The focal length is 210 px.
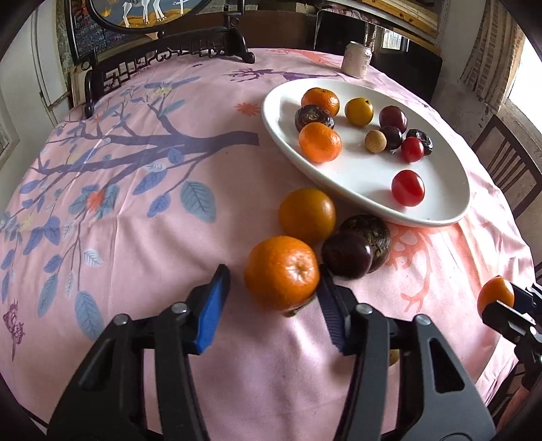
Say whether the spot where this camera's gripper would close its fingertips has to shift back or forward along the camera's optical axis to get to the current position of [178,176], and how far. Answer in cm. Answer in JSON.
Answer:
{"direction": "forward", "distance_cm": 3.6}

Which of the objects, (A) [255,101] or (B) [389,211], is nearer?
(B) [389,211]

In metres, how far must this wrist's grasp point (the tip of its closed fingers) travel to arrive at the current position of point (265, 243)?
0.03

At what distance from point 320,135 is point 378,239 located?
9.2 centimetres

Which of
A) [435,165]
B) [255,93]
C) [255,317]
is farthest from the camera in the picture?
[255,93]

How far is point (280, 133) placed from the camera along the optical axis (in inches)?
7.17

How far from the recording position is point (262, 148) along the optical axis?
190 millimetres

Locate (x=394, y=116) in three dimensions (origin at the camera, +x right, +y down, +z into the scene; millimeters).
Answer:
(152, -121, 203)

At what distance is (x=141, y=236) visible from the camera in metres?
0.13

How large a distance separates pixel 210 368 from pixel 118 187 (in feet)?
0.56

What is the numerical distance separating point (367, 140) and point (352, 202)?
10.5 cm

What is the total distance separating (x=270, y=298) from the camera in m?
0.09

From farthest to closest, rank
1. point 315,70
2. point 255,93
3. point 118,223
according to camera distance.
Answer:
point 315,70, point 255,93, point 118,223

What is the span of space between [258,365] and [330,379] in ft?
0.14

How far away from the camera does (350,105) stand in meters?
0.21

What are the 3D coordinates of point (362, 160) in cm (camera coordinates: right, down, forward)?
(9.2, -5.4, 19.0)

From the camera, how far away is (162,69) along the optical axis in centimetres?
35.2

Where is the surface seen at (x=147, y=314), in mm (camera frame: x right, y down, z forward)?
(-77, 62, 103)

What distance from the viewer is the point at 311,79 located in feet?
0.79

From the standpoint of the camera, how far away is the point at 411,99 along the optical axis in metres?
0.35

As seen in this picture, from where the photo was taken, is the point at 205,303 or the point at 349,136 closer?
the point at 205,303

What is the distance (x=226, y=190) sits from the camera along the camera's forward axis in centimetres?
16.2

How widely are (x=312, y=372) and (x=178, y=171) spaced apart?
185 millimetres

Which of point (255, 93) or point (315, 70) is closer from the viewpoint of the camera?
point (255, 93)

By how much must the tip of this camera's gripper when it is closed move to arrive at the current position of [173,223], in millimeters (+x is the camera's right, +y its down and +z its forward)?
(-71, -29, 11)

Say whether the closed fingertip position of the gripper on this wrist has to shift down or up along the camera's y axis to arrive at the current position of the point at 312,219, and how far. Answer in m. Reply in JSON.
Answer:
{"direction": "up", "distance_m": 0.032}

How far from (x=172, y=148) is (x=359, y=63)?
17.79 inches
